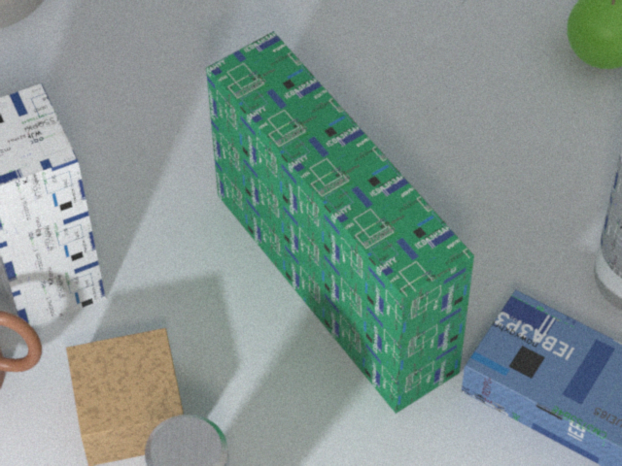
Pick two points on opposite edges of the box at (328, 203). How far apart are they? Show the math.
Actual size ≈ 28.2 cm
Edge pixels: (213, 63), (460, 365)
Size in the image = √((460 − 213)² + (365 − 63)²) = 390 px
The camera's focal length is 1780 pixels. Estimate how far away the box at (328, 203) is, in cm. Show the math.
Distance = focal length × actual size ÷ size in the image = 1780 × 28.2 ÷ 390 = 128.7 cm
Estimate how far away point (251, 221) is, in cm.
135.9
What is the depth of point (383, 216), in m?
1.19
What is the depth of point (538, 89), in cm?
145.7
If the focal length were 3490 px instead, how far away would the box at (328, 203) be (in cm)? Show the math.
Distance = focal length × actual size ÷ size in the image = 3490 × 28.2 ÷ 390 = 252.4 cm
